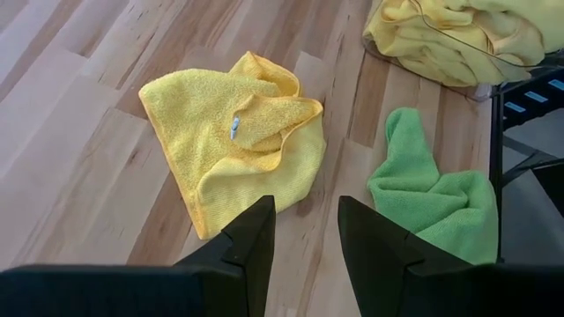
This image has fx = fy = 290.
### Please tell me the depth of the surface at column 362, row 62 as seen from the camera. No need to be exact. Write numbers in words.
Four hundred fifteen millimetres

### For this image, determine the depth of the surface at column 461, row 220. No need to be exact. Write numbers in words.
Three hundred eleven millimetres

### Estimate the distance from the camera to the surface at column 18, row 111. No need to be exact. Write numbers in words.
Two hundred eighty-seven millimetres

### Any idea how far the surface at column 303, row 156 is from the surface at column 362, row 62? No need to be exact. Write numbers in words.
One hundred ninety-one millimetres

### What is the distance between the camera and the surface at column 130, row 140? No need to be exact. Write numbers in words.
Three hundred six millimetres

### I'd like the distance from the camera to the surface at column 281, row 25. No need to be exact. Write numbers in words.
Four hundred one millimetres

